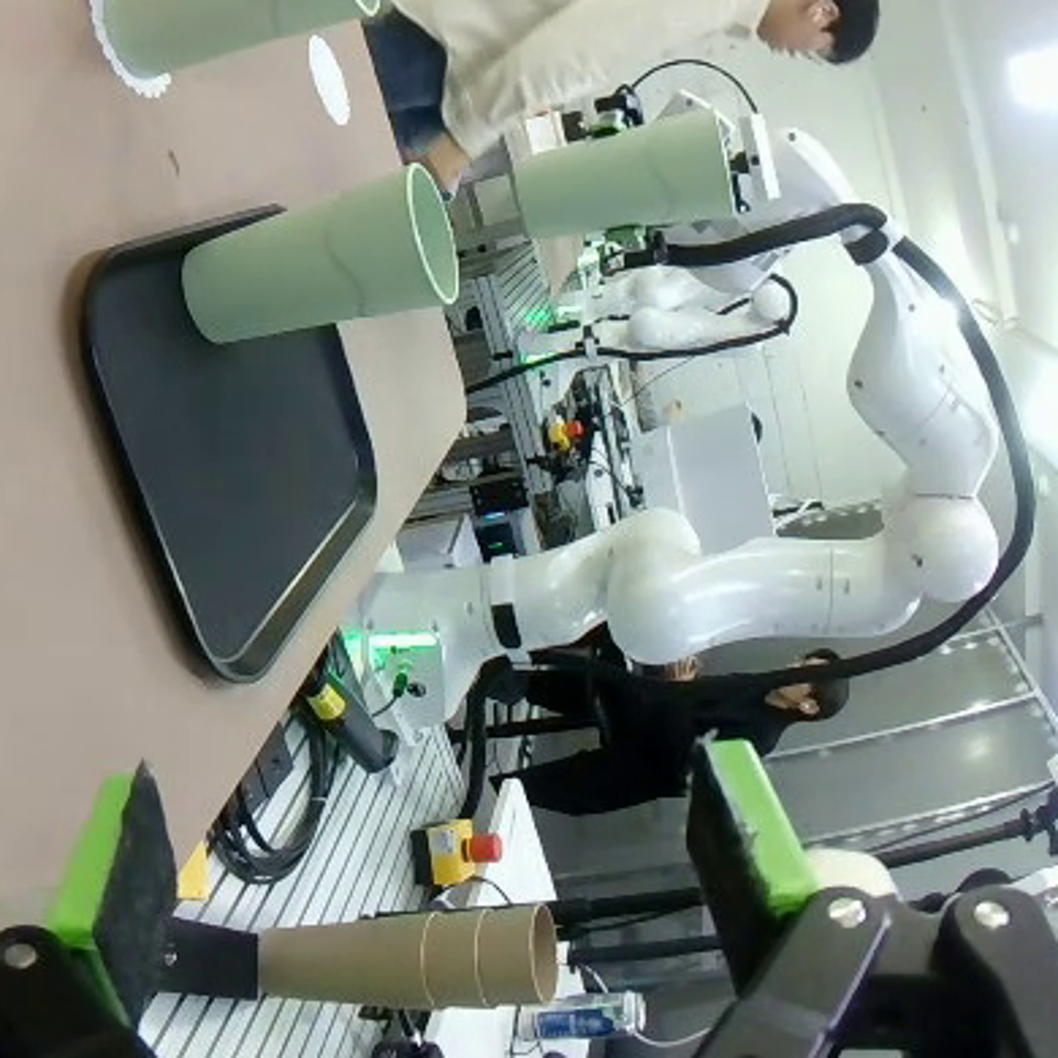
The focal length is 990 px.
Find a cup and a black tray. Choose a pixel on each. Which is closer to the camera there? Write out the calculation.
Cup: pixel (370, 250), depth ~ 54.9 cm
Black tray: pixel (242, 454), depth ~ 63.2 cm
Depths: 54.9 < 63.2
Closer to the camera: cup
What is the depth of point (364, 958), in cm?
72.1
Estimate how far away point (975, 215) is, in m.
3.82
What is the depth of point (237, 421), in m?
0.64
